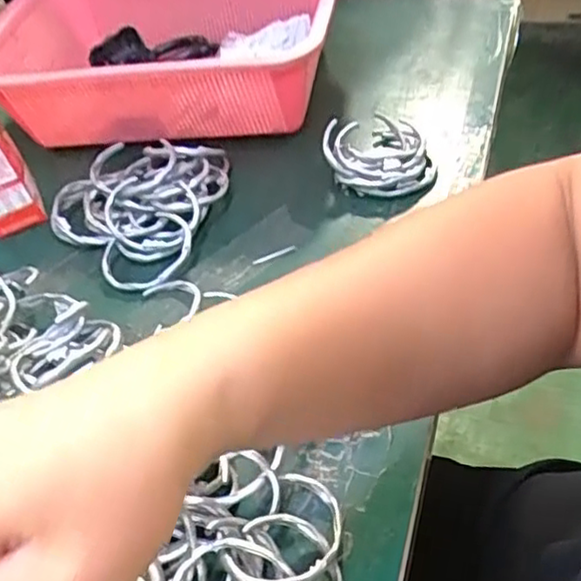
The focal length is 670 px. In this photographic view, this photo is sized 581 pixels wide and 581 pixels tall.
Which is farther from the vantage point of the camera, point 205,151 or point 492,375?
point 205,151

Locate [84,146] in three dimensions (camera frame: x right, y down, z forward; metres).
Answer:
(-0.171, -0.118, 0.610)

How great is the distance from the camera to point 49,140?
61.0cm

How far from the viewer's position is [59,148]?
0.616 metres

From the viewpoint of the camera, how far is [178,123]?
0.579 meters

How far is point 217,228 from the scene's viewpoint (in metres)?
0.510

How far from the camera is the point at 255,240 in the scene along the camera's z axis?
496 millimetres

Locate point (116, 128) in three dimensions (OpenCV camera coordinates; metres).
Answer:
(-0.140, -0.130, 0.592)

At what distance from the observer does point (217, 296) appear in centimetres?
45.0

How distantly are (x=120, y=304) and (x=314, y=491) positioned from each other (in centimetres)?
20.8

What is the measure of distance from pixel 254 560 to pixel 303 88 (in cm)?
35.8

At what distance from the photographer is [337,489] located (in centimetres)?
33.9

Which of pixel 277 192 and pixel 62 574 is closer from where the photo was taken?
pixel 62 574

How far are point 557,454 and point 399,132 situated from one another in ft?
0.977

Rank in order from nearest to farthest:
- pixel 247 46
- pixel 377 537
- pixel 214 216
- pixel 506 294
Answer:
pixel 506 294
pixel 377 537
pixel 214 216
pixel 247 46

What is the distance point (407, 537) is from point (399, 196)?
10.34 inches

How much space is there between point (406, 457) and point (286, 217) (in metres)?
0.223

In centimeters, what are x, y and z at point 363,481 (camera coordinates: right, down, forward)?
(3.8, 10.0, 34.0)

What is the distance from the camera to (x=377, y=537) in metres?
0.317

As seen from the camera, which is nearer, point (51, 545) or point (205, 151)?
point (51, 545)

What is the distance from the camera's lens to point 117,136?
0.599m

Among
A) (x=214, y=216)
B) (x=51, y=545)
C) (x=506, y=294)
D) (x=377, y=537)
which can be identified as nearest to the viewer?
(x=51, y=545)

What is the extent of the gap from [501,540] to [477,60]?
410 mm
